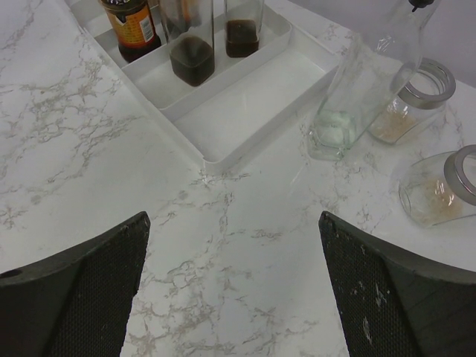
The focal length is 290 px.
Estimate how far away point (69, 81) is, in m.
0.456
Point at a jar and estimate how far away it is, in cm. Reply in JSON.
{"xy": [436, 190], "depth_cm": 33.1}
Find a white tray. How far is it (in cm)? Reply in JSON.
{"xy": [217, 119], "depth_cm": 43.6}
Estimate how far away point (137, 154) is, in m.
0.412
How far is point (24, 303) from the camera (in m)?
0.063
